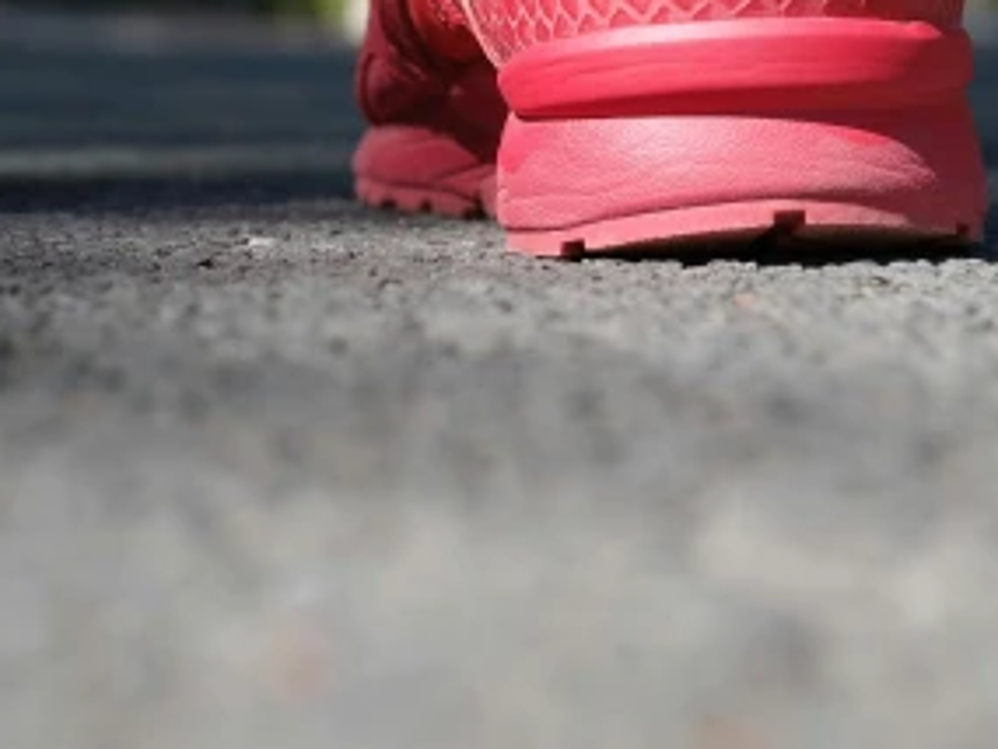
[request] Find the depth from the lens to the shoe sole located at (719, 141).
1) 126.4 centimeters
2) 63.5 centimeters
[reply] 2) 63.5 centimeters
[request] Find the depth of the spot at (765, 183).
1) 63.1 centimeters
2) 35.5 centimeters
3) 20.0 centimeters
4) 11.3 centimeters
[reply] 1) 63.1 centimeters
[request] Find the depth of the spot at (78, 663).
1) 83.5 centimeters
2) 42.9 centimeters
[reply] 2) 42.9 centimeters
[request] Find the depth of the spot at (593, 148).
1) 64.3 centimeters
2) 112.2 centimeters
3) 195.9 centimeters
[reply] 1) 64.3 centimeters
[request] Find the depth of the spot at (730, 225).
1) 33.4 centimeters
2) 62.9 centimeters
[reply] 2) 62.9 centimeters
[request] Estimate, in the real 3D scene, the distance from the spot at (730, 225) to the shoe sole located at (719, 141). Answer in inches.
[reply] 0.5 inches
